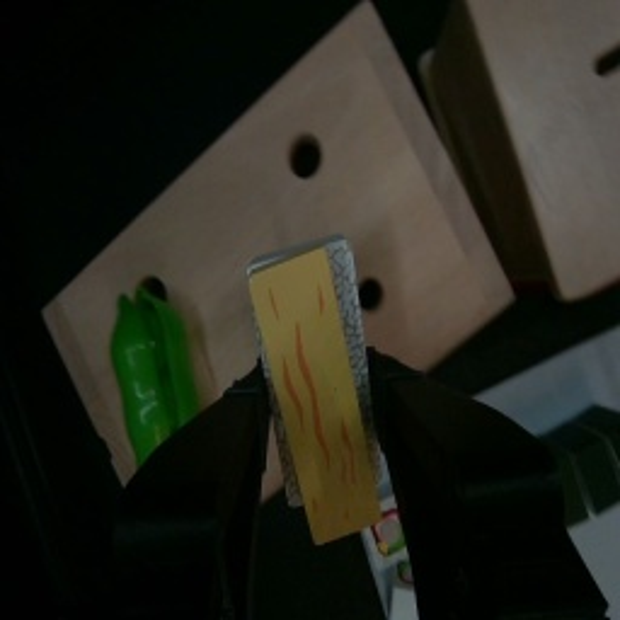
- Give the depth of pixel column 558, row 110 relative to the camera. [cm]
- about 22.5 cm
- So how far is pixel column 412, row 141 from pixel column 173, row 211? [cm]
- about 13.2 cm
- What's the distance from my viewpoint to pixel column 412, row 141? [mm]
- about 198 mm
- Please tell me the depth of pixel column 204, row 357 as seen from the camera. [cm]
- about 20.6 cm
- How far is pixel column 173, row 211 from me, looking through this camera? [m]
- about 0.207 m
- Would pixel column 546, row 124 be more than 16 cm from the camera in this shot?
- yes
